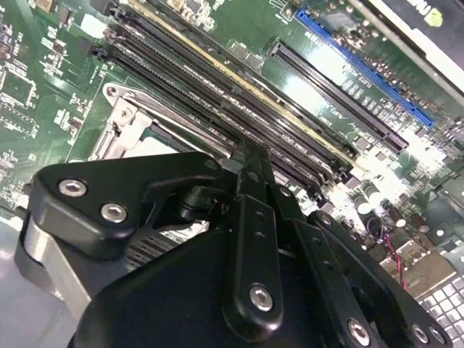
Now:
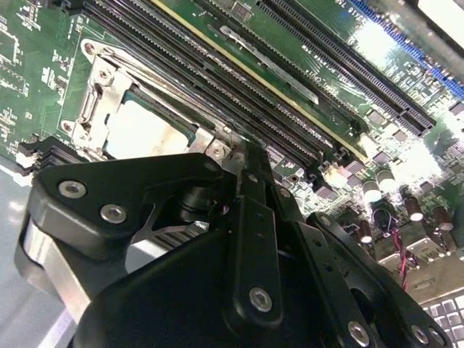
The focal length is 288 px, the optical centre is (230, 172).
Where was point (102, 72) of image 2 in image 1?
[124, 111]
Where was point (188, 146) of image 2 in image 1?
hidden
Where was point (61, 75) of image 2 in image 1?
[77, 116]
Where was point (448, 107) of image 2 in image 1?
[414, 132]
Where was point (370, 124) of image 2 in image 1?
[357, 148]
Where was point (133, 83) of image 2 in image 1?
[152, 121]
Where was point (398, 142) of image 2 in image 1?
[379, 161]
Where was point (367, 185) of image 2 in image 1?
[358, 200]
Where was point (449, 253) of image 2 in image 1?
[429, 252]
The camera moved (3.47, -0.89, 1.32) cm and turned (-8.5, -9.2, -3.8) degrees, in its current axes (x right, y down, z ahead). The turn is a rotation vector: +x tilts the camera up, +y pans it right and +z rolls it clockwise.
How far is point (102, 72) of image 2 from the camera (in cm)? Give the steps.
Match in image 1: (124, 111)
Lens distortion: small
Without the rotation = (124, 111) rotated by (8.5, 9.2, 3.8) degrees = (176, 63)
Shift in x = 176 - 102 = 74 px
Pixels from centre = 176 - 230 = -54 px
Depth = (focal length × move right - pixels from centre × move ahead) / shift = (288 × 3.47 - (-54) × 1.32) / 74 = (999.36 - (-71.28)) / 74 = 1070.64 / 74 = 14.5 cm
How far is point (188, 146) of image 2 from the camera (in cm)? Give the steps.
Match in image 1: hidden, so can't triangulate
Estimated depth ≈ 15.8 cm
